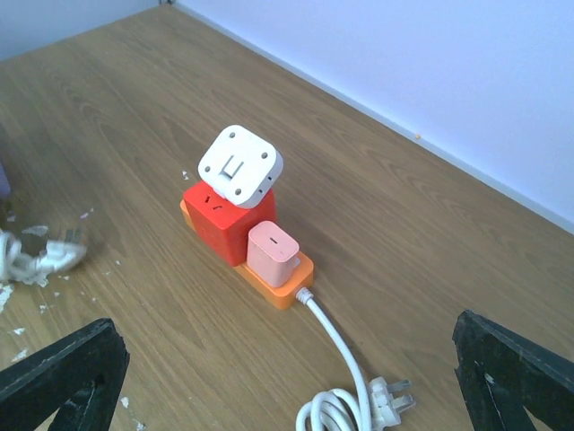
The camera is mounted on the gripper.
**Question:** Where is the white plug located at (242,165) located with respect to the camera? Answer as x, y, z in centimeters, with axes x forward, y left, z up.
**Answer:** [28.6, 3.7, 4.2]

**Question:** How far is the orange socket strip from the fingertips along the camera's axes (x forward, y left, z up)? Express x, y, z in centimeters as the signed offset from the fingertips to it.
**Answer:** [21.7, 0.6, -3.8]

